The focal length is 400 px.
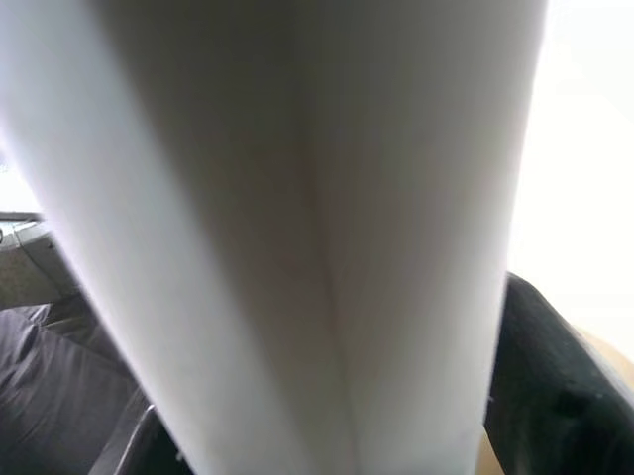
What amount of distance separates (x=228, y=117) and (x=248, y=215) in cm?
1.2

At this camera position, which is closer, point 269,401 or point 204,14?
point 204,14

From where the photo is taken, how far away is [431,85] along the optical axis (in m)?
0.05

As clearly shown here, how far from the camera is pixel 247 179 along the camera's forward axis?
0.153 feet

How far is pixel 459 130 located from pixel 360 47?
17 mm

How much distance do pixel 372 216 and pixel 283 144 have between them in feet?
0.05

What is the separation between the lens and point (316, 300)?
0.173 ft

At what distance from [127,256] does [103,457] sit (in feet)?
0.10

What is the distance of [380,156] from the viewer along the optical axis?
0.05 meters

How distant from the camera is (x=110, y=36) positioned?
42 millimetres

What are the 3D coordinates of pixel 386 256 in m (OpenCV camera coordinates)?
(0.009, 0.003, 0.052)

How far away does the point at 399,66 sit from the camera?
4.5 cm

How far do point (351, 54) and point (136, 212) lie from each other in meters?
0.03

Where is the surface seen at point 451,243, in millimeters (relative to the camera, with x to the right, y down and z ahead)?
(18, 2, 55)

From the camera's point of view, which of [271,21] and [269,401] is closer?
[271,21]

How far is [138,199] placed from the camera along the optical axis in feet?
0.16

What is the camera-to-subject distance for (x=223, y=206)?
0.05m

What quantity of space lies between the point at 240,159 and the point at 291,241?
12mm

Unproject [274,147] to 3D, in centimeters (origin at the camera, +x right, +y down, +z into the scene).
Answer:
(-0.5, -1.0, 4.5)

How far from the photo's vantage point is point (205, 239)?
1.96 inches
